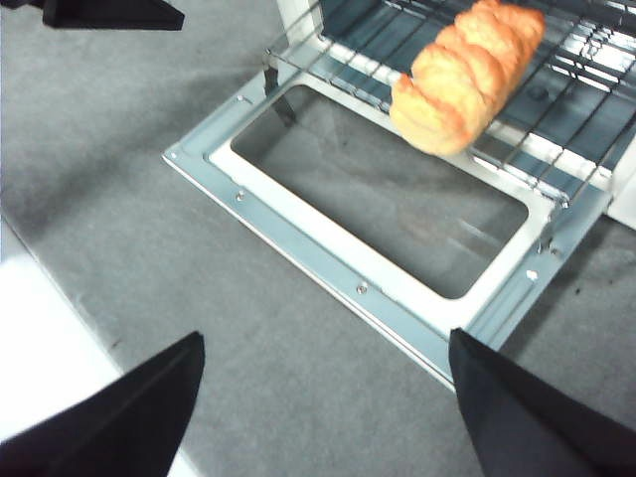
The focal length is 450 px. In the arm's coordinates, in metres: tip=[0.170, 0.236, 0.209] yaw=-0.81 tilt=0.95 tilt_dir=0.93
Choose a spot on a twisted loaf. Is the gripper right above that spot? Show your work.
Twisted loaf: pixel (467, 69)
Spot straight below the gripper: (392, 443)
Gap right in the picture ≈ 0.065 m
Gap up in the picture ≈ 0.174 m
Picture right, in the arm's axes = (cos(yaw), sin(yaw)) = (cos(-0.81), sin(-0.81)) = (0.689, -0.724)
Picture up, in the arm's axes = (-sin(yaw), cos(yaw)) = (0.724, 0.689)
Move = gap right × picture right + gap up × picture up = 0.065 × (0.689, -0.724) + 0.174 × (0.724, 0.689) = (0.171, 0.073) m
New position = tip + move = (0.170, 0.236) + (0.171, 0.073) = (0.341, 0.309) m
Length of the move = √(0.171² + 0.073²) = 0.186 m
Lined up (within 0.02 m)? 0.186 ≥ 0.02, so no
